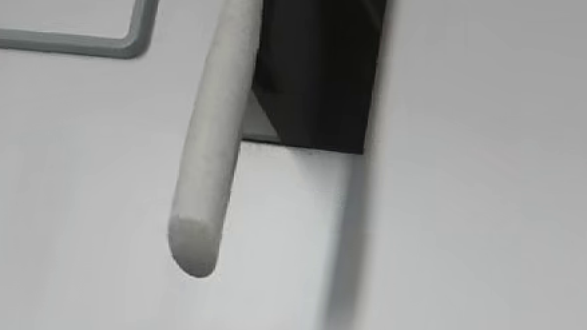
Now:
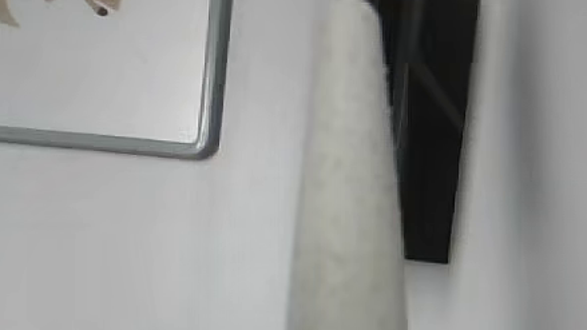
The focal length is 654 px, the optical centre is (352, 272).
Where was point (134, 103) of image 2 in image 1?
[72, 7]
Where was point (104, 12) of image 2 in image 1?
out of view
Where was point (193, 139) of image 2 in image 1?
[124, 39]
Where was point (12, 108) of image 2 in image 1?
out of view
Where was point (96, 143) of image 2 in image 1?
[33, 42]
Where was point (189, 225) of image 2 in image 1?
[114, 120]
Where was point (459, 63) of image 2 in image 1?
out of view
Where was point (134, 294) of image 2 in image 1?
[54, 185]
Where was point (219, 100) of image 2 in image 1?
[153, 7]
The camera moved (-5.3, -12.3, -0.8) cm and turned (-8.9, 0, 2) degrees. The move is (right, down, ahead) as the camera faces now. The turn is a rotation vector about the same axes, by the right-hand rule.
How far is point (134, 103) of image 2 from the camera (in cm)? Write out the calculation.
Match in image 1: (72, 7)
Lens distortion: small
With the camera's turn undone = (72, 7) rotated by (8.9, 0, -2) degrees = (38, -109)
Shift in y = -109 − 103 = -212 px
Pixels from centre = -109 − 272 = -381 px
Depth = (focal length × move down − pixels from centre × move ahead) / shift = (654 × (-12.3) − (-381) × (-0.8)) / (-212) = (-8044.2 − 304.8) / (-212) = -8349 / (-212) = 39.4 cm
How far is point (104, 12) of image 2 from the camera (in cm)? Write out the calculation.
Match in image 1: out of view, so can't triangulate
Depth by eye ≈ 40.1 cm
